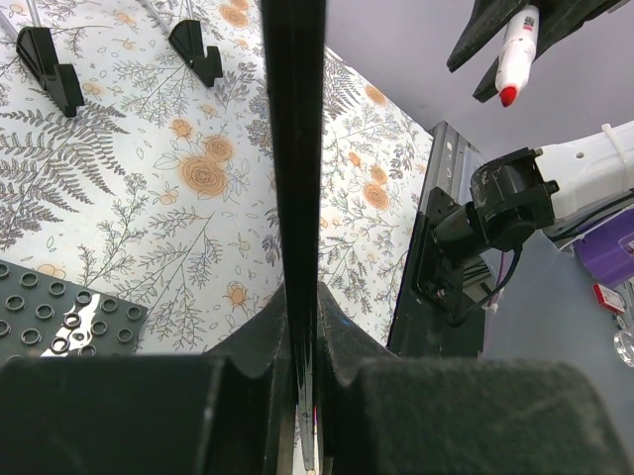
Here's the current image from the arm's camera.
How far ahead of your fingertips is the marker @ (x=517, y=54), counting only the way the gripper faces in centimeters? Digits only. 3
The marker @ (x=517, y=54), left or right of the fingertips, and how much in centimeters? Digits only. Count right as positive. +6
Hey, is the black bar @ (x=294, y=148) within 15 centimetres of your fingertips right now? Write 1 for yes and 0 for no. 1
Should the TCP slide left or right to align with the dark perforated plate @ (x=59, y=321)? left
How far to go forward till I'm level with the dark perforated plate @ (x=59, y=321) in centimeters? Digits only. 3
